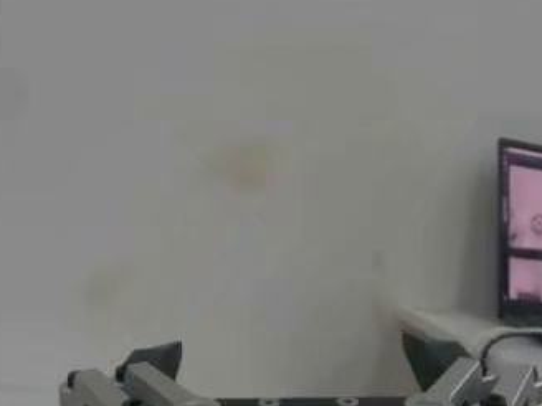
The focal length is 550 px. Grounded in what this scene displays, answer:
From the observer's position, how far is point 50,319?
0.682 metres

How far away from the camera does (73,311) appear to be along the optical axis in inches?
27.07

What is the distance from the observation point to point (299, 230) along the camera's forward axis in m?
0.746

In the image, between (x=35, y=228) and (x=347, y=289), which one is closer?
(x=35, y=228)

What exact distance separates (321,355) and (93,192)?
0.379 m

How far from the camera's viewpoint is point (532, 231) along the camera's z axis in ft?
2.483

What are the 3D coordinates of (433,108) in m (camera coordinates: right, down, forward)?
(0.232, -0.135, 0.782)

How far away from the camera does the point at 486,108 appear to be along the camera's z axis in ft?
2.627

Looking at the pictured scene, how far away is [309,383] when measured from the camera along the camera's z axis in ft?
2.473

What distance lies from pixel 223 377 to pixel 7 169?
38.6cm

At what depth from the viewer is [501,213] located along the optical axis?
2.466ft

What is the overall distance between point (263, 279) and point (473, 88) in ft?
1.348

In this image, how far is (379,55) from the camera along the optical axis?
2.502 ft

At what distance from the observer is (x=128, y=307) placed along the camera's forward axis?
2.300ft

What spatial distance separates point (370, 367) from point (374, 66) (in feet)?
1.390

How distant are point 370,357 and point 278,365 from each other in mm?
136

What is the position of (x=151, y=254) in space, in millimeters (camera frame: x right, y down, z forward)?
(-156, 68, 706)

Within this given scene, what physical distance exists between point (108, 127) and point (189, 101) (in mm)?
108

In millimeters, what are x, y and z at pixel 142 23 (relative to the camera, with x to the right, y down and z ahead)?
(-163, -228, 700)
